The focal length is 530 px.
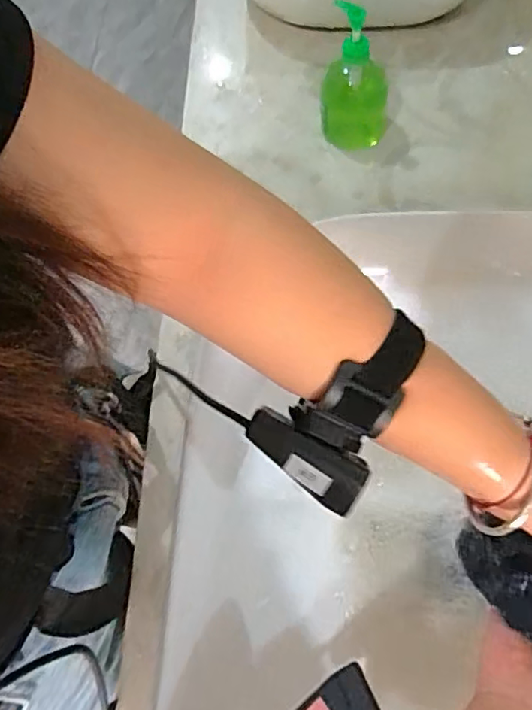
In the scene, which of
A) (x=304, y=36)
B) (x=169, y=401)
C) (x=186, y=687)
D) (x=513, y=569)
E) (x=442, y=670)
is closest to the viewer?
(x=513, y=569)

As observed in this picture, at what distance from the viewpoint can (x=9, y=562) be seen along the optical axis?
34.5cm

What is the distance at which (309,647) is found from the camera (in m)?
0.41

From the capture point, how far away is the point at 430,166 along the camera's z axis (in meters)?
0.59

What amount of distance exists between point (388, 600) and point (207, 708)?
0.14 metres

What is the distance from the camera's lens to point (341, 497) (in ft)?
0.97

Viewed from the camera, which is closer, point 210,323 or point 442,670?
point 210,323

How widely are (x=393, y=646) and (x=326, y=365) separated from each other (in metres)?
0.25

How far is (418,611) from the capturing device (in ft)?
1.38

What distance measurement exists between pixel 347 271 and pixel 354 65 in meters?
0.38

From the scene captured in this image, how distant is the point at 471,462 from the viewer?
0.28 m

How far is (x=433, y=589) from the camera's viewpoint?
1.394 ft

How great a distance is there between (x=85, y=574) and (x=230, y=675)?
0.403ft

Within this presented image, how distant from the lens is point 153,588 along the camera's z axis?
481 millimetres

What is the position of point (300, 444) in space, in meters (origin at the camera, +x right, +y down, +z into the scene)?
(0.022, 0.041, 0.294)

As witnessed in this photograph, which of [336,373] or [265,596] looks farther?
[265,596]

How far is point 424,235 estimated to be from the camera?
42.6 centimetres

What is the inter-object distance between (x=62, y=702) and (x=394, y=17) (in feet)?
2.61

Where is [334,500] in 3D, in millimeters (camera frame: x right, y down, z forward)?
(40, 70, 298)

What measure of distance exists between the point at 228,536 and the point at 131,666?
139 millimetres

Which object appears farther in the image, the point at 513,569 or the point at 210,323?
the point at 513,569

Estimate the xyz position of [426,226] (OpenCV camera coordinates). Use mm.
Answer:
(139, -113, 419)

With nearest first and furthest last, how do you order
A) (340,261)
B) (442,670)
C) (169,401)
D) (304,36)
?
(340,261), (442,670), (169,401), (304,36)
